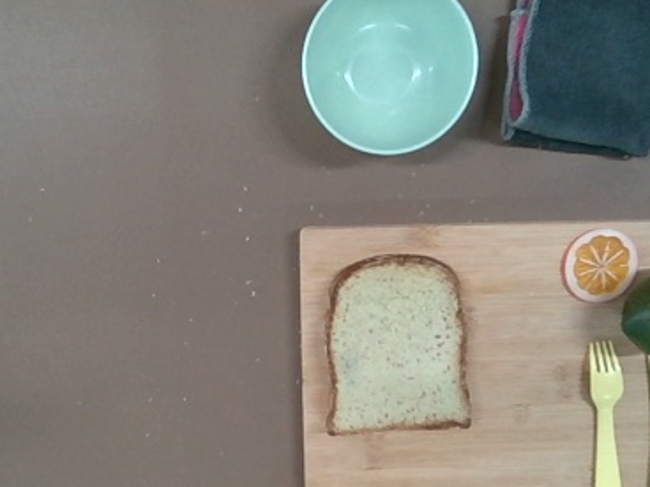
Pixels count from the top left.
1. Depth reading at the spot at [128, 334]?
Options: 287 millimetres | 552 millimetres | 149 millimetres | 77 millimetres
552 millimetres
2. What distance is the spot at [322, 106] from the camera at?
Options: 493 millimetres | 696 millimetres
493 millimetres
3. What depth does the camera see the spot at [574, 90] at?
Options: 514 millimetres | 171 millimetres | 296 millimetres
514 millimetres
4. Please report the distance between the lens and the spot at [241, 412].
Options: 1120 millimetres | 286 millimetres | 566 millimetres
566 millimetres
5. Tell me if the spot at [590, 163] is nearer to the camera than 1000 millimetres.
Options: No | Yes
Yes
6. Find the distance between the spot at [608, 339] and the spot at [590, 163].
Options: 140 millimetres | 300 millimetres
140 millimetres
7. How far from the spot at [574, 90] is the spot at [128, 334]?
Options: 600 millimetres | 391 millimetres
391 millimetres
